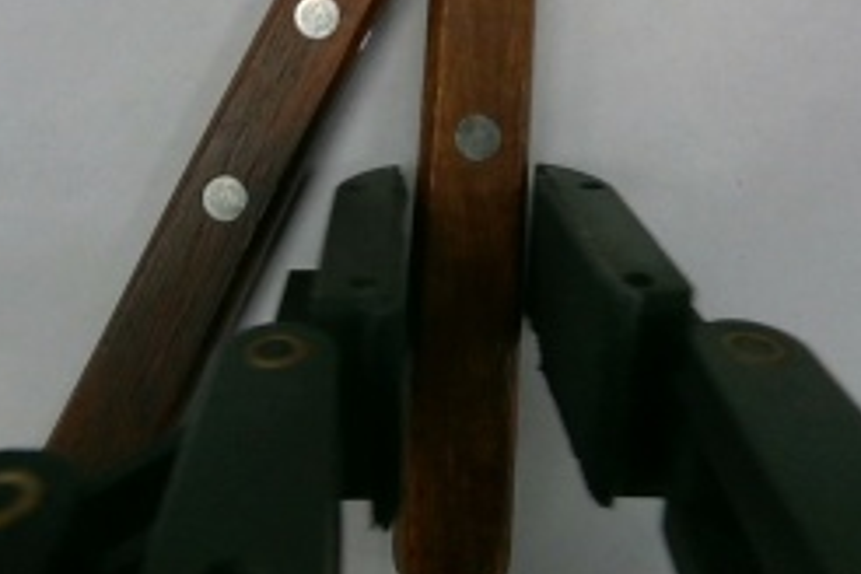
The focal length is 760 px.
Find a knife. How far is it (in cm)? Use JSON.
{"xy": [187, 288], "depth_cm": 10.1}
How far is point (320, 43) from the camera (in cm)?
10.0
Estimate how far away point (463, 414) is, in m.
0.09
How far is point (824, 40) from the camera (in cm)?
10.8
